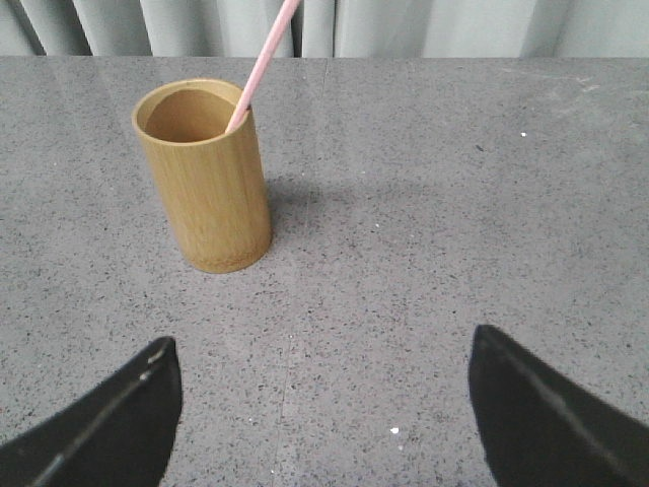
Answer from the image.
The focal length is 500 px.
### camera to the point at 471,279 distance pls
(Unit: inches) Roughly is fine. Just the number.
15

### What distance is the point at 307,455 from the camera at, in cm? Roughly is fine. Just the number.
30

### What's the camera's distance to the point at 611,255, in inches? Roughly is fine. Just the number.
16

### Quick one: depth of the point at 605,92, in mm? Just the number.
572

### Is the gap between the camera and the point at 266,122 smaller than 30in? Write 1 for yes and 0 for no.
1

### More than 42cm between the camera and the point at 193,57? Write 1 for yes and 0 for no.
1

